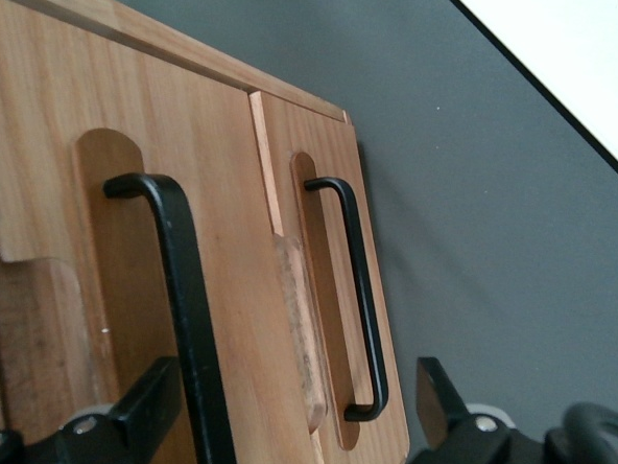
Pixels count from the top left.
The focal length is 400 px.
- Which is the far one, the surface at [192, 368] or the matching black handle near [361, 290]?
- the matching black handle near [361, 290]
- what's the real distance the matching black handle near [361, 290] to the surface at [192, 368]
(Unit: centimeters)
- roughly 16.4 cm
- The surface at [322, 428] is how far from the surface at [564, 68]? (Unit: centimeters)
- roughly 32.2 cm
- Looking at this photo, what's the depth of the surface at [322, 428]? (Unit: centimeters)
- roughly 25.8 cm
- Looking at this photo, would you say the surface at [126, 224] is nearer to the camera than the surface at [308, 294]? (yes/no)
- yes
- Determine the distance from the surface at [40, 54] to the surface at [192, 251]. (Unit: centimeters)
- roughly 8.9 cm
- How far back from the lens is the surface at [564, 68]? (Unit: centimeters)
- roughly 30.6 cm
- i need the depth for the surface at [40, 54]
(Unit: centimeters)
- roughly 14.4 cm
